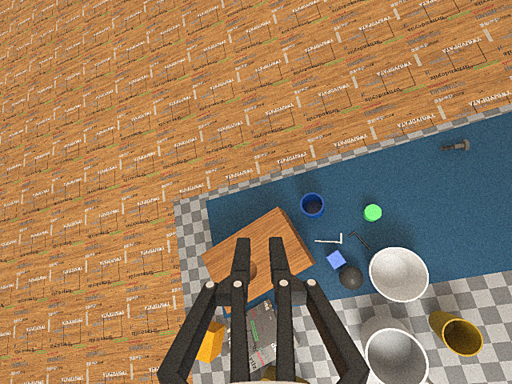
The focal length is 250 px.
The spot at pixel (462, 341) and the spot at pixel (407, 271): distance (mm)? 110
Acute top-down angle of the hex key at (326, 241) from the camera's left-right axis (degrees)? 3
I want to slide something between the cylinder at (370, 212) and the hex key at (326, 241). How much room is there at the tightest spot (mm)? 49
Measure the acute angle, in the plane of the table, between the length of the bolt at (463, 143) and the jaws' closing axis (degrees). 3
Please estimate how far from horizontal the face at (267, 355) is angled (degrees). 0
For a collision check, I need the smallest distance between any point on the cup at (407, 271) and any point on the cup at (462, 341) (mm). 41
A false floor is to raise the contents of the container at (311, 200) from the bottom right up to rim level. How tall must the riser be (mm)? 56
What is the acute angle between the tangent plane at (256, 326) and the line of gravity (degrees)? 59
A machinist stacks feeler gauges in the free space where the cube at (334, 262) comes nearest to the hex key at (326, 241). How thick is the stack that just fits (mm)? 11
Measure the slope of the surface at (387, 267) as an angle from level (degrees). 0
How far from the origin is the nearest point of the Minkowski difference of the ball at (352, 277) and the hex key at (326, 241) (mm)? 41
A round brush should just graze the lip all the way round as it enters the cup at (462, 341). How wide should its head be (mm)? 42
